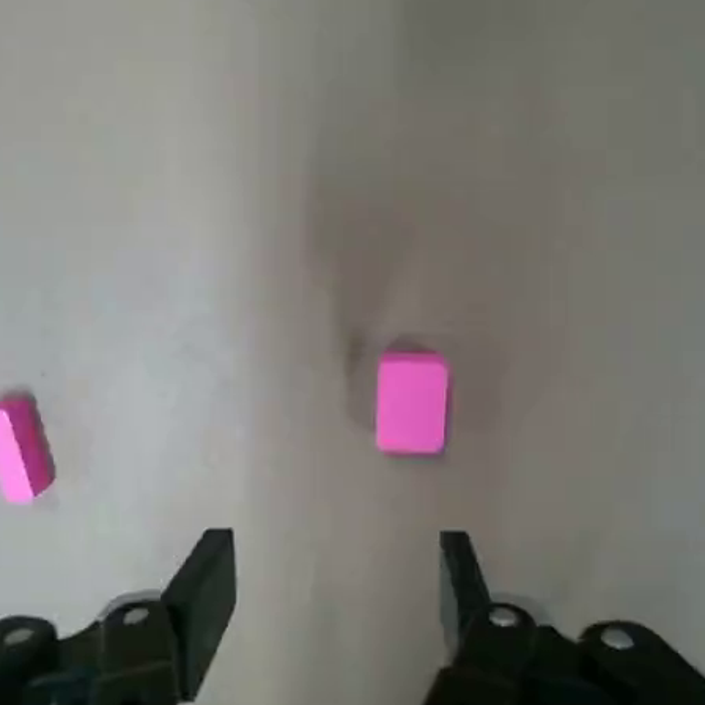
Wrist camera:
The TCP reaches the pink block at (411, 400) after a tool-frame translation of 2.1 cm right, 3.0 cm up and 5.7 cm forward.
